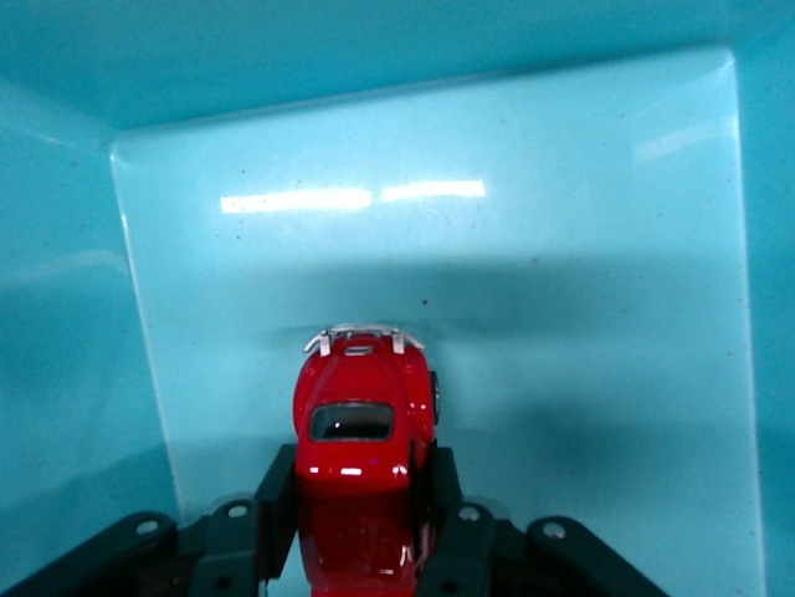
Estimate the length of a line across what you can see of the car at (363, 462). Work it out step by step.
True size ≈ 3.8 cm
Edge pixels: (295, 462), (429, 462)
Apparent size = 429 - 295 = 134 px
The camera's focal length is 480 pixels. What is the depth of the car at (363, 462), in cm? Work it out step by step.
Distance from the camera = focal length · true size / apparent size = 480 · 3.8 / 134 = 13.6 cm
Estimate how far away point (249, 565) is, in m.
0.092
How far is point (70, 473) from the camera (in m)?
0.142
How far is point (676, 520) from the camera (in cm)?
17.6
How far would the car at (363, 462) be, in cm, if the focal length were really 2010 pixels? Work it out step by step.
Distance from the camera = focal length · true size / apparent size = 2010 · 3.8 / 134 = 57.0 cm
